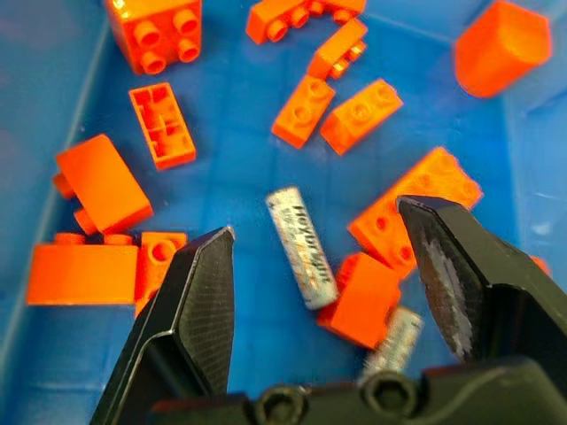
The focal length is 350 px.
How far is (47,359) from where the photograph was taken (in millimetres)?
116

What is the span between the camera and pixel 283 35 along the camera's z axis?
17.5 cm

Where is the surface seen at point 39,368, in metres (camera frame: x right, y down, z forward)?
(-0.080, 0.052, 0.115)

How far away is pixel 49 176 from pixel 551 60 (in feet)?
0.783

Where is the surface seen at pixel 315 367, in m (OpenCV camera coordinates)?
(0.014, 0.061, 0.136)

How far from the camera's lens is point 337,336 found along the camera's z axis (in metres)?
0.143

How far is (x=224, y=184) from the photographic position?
5.81 inches

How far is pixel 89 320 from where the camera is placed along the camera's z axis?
0.122m

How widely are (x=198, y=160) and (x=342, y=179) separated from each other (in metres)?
0.066

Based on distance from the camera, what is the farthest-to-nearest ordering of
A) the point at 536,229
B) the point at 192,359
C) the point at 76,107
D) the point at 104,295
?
the point at 536,229, the point at 76,107, the point at 104,295, the point at 192,359

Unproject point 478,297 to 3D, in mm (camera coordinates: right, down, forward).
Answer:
(36, 16, 64)

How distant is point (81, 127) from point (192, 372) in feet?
0.384

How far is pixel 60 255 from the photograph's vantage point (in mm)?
115

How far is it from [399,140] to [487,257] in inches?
4.89

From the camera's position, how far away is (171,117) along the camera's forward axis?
0.144 meters

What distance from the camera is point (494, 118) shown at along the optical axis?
0.197 metres

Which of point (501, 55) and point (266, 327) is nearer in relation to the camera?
point (266, 327)

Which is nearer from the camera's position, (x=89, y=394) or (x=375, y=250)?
(x=89, y=394)

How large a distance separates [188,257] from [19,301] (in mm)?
80

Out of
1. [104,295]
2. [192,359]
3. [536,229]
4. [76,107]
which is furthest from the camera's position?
[536,229]

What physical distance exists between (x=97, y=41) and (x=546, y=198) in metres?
0.216

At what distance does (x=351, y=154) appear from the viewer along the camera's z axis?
16.8 cm

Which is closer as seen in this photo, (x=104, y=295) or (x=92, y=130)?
(x=104, y=295)
